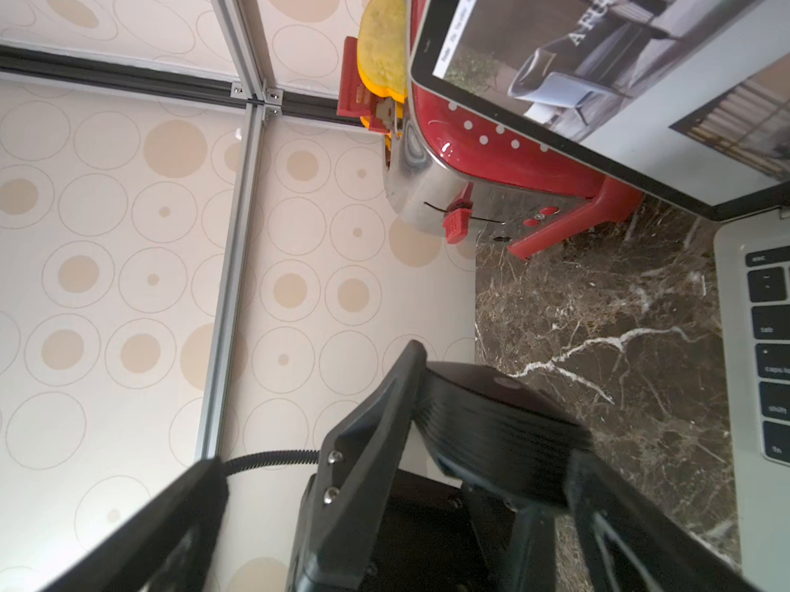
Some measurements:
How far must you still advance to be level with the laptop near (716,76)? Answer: 0.092 m ahead.
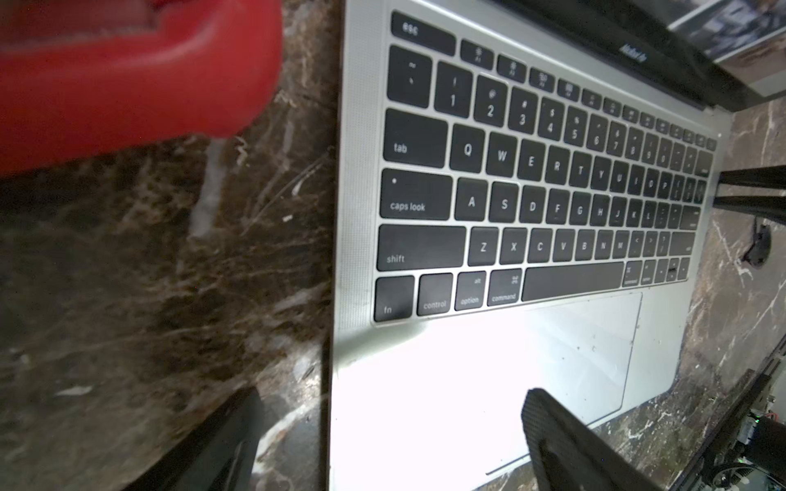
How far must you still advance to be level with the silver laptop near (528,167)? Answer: 0.064 m ahead.
